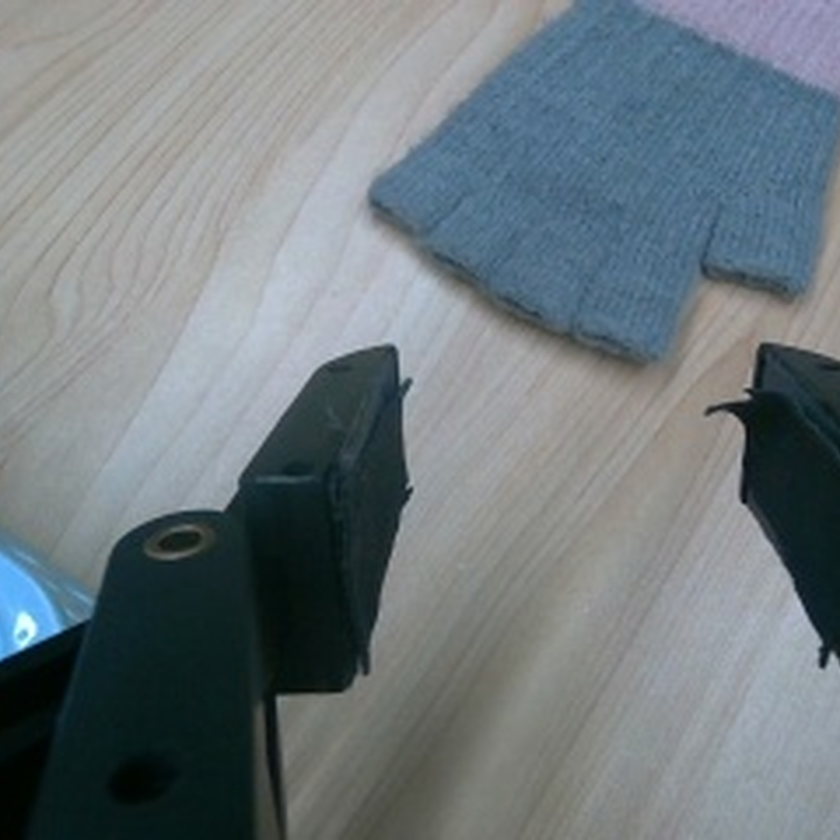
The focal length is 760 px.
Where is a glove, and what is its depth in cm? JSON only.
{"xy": [624, 166], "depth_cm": 21.8}
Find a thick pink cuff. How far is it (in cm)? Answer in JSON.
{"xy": [817, 40], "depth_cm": 24.4}
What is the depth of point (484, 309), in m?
0.203
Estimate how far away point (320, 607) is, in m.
0.082
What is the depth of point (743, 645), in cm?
17.4
